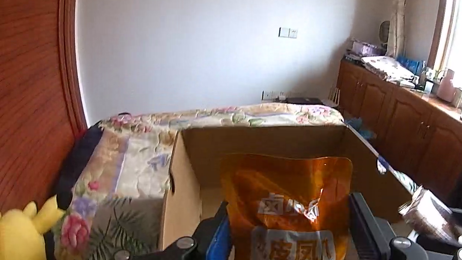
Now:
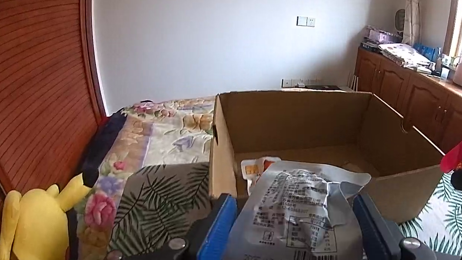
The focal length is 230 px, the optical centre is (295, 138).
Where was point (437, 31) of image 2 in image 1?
[422, 44]
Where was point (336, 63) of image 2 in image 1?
[318, 75]
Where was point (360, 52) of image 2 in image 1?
[343, 64]
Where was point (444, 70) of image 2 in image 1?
[428, 84]
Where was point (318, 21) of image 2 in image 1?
[300, 33]
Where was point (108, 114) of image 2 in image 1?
[88, 124]
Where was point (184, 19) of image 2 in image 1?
[165, 28]
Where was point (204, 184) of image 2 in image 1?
hidden
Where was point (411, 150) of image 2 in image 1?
[385, 193]
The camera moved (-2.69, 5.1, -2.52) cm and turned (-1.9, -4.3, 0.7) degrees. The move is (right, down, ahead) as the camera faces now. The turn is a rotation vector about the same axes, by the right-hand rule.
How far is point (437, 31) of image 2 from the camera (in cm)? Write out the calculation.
In image 1: (422, 44)
Lens distortion: too large to triangulate
Depth by eye ~ 155.9 cm
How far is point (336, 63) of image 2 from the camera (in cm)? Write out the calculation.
In image 1: (318, 75)
Lens distortion: small
Without the rotation = (318, 75) rotated by (1.9, 4.3, -0.7) degrees = (335, 66)
Disparity in y = 66 - 63 = 3 px, too small to triangulate
Depth by eye ~ 217.7 cm
